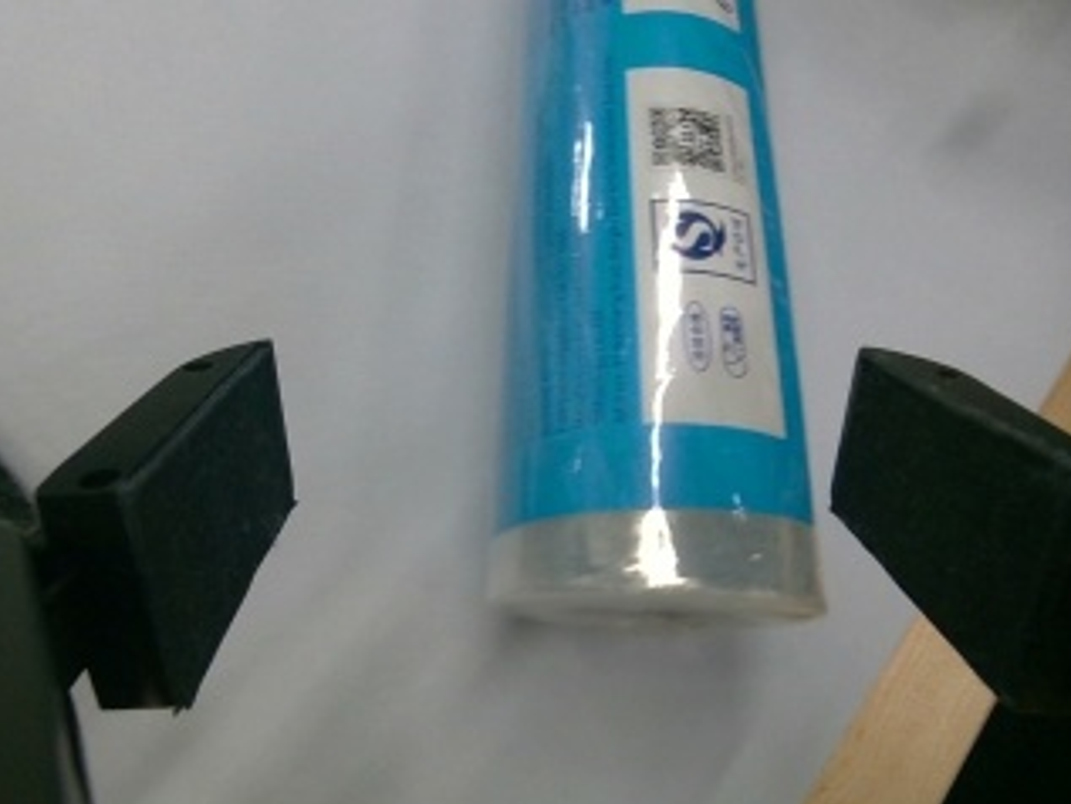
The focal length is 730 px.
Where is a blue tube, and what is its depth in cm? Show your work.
Position in the image: (653, 305)
Opposite edges: (518, 311), (791, 307)
Size in the image = √((791 − 518)² + (311 − 307)²) = 273 px
Actual size ≈ 5.1 cm
Distance = focal length × actual size ÷ size in the image = 730 × 5.1 ÷ 273 = 13.6 cm
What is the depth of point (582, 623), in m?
0.156
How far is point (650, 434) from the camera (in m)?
0.118
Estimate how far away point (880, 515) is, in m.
0.092
